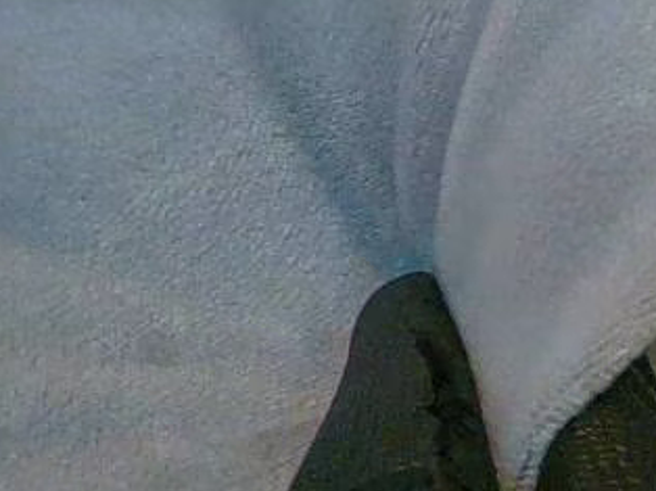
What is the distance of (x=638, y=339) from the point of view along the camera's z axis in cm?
6.6

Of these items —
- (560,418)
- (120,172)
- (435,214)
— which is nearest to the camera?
(560,418)

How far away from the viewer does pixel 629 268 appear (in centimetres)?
6.5

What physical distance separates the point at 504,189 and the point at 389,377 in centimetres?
1.9

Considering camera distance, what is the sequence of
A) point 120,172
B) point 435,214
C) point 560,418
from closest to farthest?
point 560,418 → point 435,214 → point 120,172

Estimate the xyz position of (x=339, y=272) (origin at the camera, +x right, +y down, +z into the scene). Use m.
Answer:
(0.001, 0.003, 0.103)

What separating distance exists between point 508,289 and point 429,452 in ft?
0.053

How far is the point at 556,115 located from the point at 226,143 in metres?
0.050

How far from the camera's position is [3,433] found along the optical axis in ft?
0.316

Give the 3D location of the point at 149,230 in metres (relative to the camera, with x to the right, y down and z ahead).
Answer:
(-0.022, -0.002, 0.108)

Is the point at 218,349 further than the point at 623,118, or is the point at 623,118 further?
the point at 218,349

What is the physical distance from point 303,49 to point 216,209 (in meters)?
0.023

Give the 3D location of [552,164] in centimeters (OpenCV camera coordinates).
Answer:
(1.9, -0.7, 7.1)

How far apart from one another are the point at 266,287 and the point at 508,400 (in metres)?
0.043

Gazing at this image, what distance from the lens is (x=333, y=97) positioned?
0.104m

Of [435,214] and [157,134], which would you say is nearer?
[435,214]

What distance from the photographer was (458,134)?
0.083 m

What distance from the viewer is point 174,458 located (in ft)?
0.315

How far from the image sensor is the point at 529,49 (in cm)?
7.7

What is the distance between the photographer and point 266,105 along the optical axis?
109mm

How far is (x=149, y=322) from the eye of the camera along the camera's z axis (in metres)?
0.104

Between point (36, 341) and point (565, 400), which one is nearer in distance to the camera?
point (565, 400)

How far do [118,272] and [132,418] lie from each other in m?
0.019
